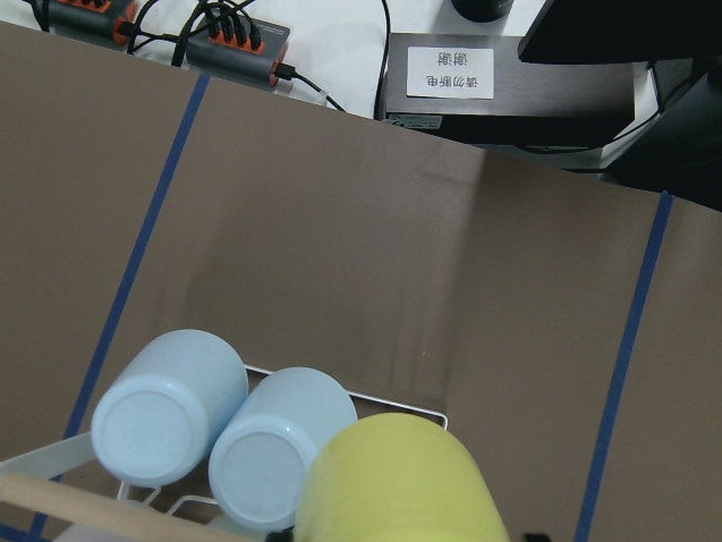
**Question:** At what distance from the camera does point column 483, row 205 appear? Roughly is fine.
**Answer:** about 43 centimetres

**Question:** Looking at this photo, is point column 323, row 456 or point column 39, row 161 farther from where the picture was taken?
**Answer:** point column 39, row 161

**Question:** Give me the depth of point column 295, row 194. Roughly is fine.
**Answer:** about 44 centimetres

